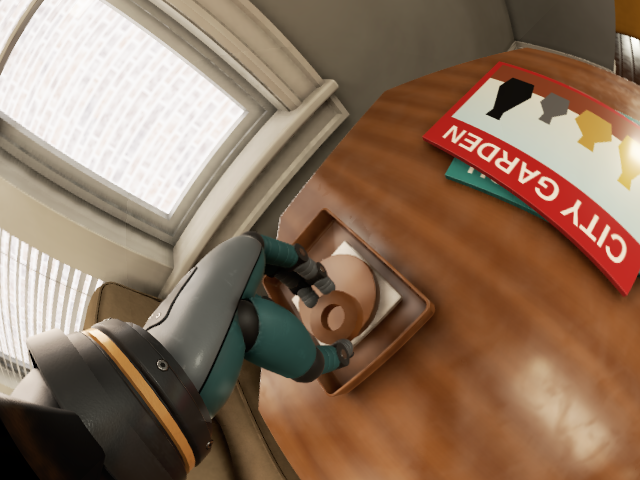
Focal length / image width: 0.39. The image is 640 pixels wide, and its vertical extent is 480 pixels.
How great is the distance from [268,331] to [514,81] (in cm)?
40.0

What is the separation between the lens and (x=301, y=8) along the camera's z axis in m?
0.335

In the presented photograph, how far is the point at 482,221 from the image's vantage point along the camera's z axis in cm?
20.9

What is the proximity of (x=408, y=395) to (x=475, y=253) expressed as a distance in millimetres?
147

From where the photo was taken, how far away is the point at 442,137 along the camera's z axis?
0.839ft

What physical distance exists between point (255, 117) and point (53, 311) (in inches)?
31.06

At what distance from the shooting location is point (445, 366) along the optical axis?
7.03 inches

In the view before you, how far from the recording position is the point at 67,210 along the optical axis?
12.26 inches

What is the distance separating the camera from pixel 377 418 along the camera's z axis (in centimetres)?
19.0

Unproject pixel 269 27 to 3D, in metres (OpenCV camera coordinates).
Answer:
(-0.090, -0.378, 0.318)

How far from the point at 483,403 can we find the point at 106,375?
9.46 inches

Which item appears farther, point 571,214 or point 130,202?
point 130,202

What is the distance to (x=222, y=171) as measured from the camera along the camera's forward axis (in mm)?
530

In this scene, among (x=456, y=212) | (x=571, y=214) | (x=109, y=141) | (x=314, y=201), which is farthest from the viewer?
(x=109, y=141)

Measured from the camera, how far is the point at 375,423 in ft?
0.619

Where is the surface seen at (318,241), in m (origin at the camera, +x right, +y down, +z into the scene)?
(-0.002, 0.002, 0.326)

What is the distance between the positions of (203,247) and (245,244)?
0.420m

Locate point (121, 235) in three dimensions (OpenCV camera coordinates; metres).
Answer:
(-0.438, -0.010, 0.422)

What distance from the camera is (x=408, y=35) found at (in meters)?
0.464

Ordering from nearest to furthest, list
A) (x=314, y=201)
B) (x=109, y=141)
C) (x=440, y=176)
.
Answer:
1. (x=440, y=176)
2. (x=314, y=201)
3. (x=109, y=141)

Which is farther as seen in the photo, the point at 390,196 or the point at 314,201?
the point at 314,201

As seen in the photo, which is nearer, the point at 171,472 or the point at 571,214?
the point at 171,472

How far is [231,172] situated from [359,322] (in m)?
0.446
